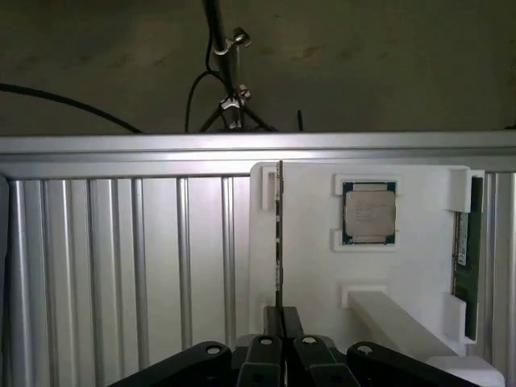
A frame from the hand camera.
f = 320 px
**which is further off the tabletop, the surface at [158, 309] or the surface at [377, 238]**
the surface at [377, 238]

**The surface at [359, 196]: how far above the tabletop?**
about 2.4 cm

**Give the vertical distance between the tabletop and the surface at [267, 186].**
about 2.8 cm

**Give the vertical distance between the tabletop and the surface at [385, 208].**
about 2.4 cm

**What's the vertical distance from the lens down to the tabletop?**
about 28.1 cm

